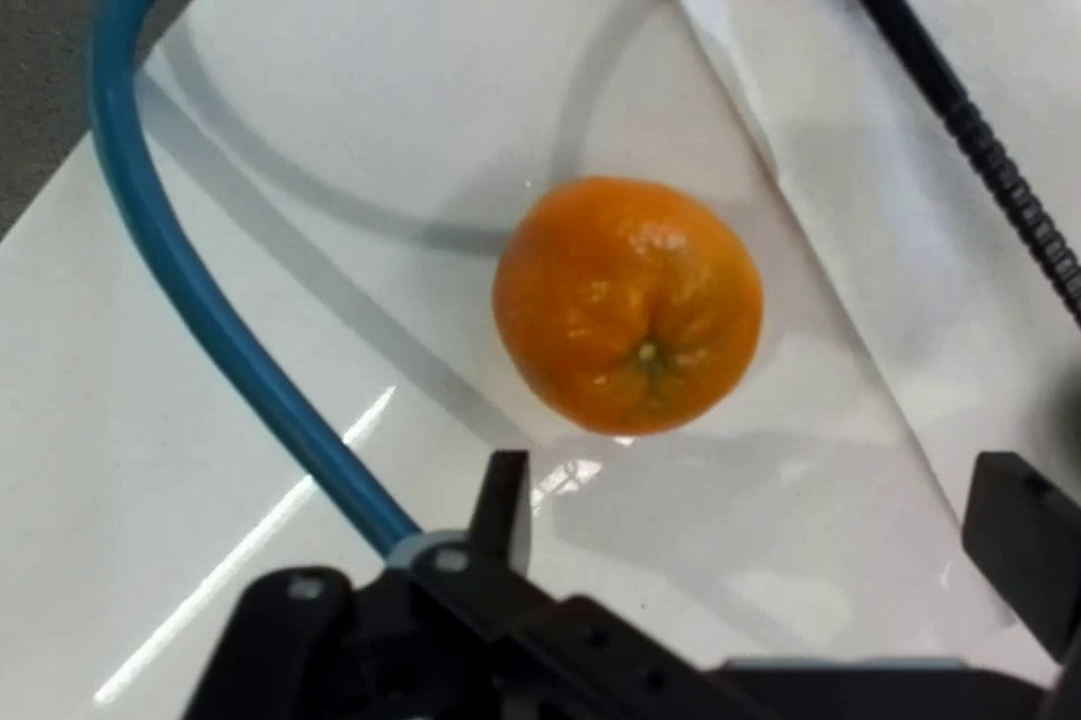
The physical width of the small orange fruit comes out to 5.5 cm.
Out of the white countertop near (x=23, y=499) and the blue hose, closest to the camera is the blue hose.
